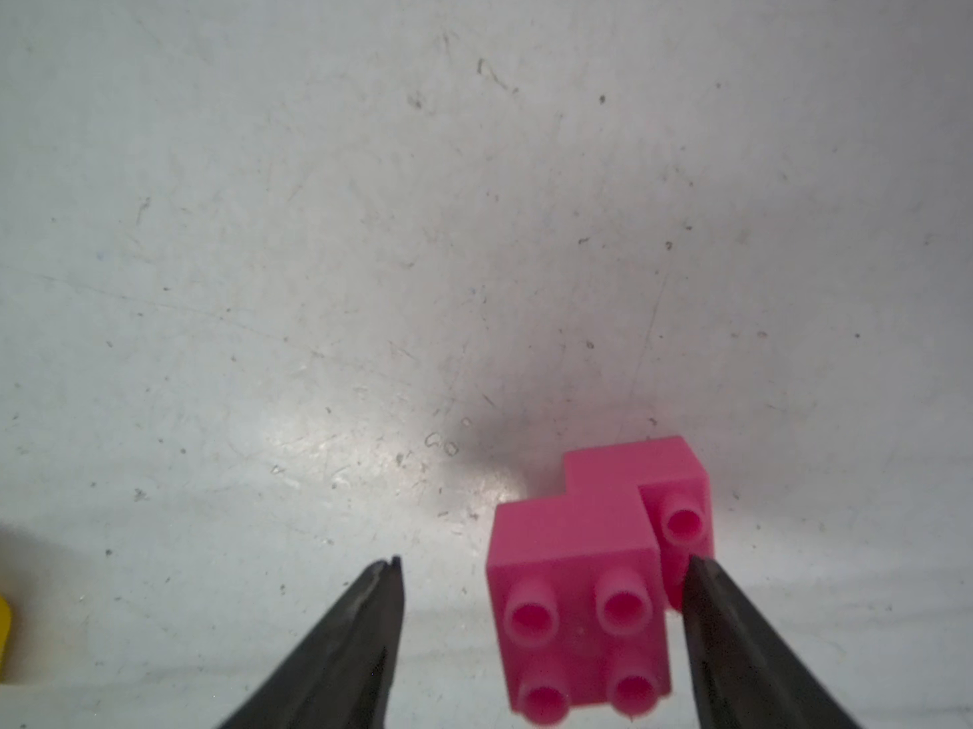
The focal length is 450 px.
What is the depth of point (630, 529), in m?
0.083
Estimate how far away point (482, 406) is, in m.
0.115
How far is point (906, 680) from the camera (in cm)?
13.0
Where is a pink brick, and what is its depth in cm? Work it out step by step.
Position in the image: (572, 567)
Endpoints: (495, 621), (664, 594)
Size in pixels = sqrt((664 - 495)^2 + (621 - 594)^2) = 171 px
Physical size ≈ 3.1 cm
Distance = focal length * physical size / size in pixels = 450 * 3.1 / 171 = 8.2 cm
